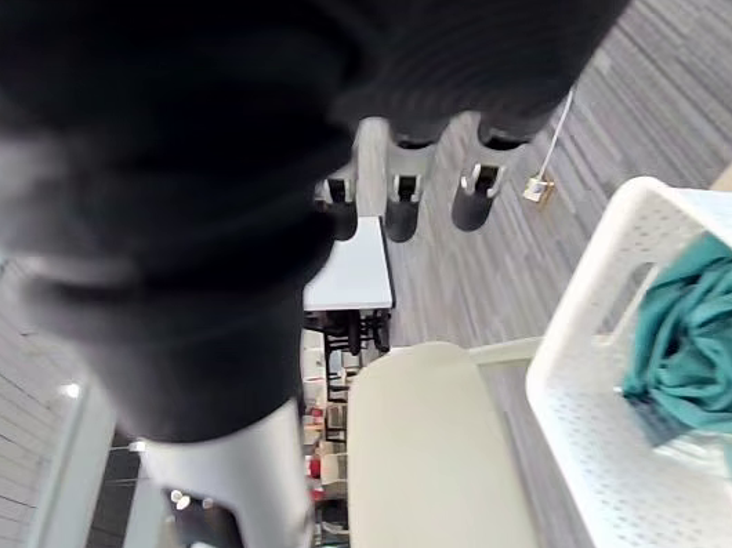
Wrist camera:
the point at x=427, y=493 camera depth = 19.4 inches
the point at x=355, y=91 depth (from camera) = 2.4 inches
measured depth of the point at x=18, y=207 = 1.8 inches
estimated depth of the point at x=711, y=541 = 13.5 inches
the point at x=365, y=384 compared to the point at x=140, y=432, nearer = The point at x=140, y=432
